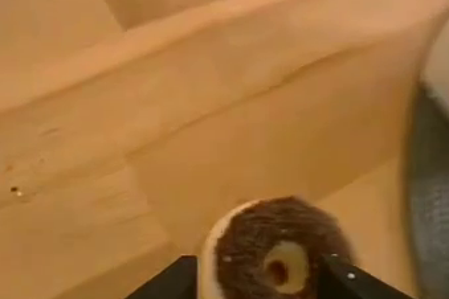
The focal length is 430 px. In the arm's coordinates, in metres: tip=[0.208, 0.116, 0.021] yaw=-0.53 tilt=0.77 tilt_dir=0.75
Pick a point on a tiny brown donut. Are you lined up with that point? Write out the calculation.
Tiny brown donut: pixel (256, 294)
Spot straight below the gripper: (226, 285)
Gap right in the image: about 0.008 m
Gap up in the image: about -0.002 m
Image right, in the arm's axes = (cos(yaw), sin(yaw)) = (cos(-0.53), sin(-0.53)) = (0.863, -0.506)
Image up, in the arm's axes = (-sin(yaw), cos(yaw)) = (0.506, 0.863)
Move = gap right * image right + gap up * image up = 0.008 * (0.863, -0.506) + (-0.002) * (0.506, 0.863) = (0.006, -0.006) m
Goal = tip + move = (0.208, 0.116) + (0.006, -0.006) = (0.214, 0.110) m
Distance to move = sqrt(0.006^2 + (-0.006)^2) = 0.008 m
Lined up (within 0.02 m)? 0.008 < 0.02, so yes
